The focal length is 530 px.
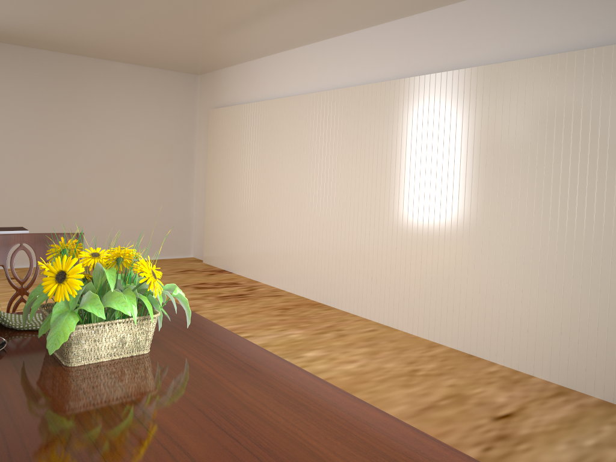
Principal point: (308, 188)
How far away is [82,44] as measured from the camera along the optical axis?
18.5 ft

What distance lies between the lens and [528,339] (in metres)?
3.27

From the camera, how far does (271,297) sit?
5.02 meters

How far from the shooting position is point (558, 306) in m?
3.12

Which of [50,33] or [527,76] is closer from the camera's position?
[527,76]

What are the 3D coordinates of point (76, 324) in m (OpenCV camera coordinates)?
(-0.43, 0.25, 0.99)

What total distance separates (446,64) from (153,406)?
351 centimetres

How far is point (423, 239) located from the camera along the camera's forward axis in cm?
394

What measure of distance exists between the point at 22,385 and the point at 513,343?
308cm

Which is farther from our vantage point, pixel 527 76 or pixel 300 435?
pixel 527 76

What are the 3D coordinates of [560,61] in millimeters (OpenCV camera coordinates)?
(1496, -750, 3145)

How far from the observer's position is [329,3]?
3966 millimetres

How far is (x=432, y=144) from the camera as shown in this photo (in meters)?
3.89

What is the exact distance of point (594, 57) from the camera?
2.99 metres

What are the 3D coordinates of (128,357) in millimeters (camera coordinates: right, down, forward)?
(-370, 347, 1096)

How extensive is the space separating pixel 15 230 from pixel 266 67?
3.60 m

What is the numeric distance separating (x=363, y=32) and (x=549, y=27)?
5.60 feet

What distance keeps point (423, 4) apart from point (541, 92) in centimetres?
116

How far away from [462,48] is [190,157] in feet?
14.2

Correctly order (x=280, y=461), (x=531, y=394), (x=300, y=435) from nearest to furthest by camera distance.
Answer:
1. (x=280, y=461)
2. (x=300, y=435)
3. (x=531, y=394)

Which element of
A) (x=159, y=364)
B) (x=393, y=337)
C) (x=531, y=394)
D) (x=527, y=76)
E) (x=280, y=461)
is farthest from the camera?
(x=393, y=337)

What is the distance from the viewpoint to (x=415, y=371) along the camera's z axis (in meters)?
3.23

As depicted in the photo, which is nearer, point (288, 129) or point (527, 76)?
point (527, 76)
